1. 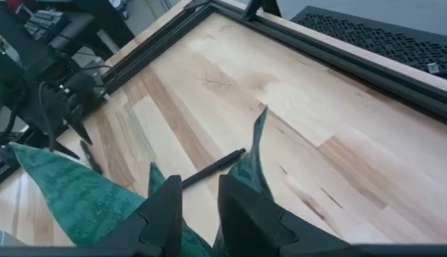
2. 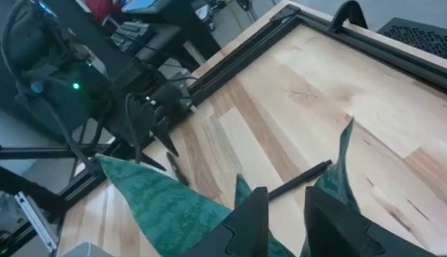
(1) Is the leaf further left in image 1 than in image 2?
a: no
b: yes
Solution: b
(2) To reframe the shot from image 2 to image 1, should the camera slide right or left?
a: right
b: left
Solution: a
